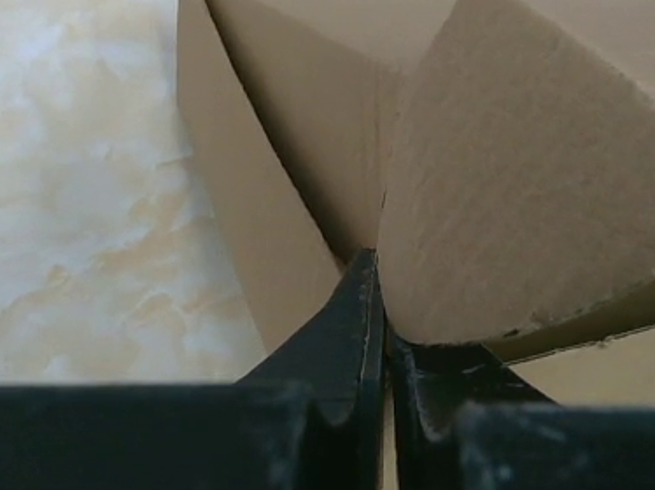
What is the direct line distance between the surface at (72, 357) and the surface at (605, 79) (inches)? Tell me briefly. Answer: Measured point to point, the surface at (72, 357) and the surface at (605, 79) are 8.5 inches apart.
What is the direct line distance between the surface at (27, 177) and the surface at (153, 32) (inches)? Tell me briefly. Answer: Measured point to point, the surface at (27, 177) and the surface at (153, 32) are 3.3 inches apart.
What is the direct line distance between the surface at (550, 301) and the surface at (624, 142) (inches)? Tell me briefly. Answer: Measured point to point, the surface at (550, 301) and the surface at (624, 142) are 0.8 inches apart.
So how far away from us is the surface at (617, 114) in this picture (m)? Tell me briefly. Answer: The distance between the lens and the surface at (617, 114) is 0.074 meters.
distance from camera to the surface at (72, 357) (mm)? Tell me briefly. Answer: Looking through the camera, the surface at (72, 357) is about 248 millimeters away.
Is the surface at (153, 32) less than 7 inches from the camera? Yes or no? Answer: No
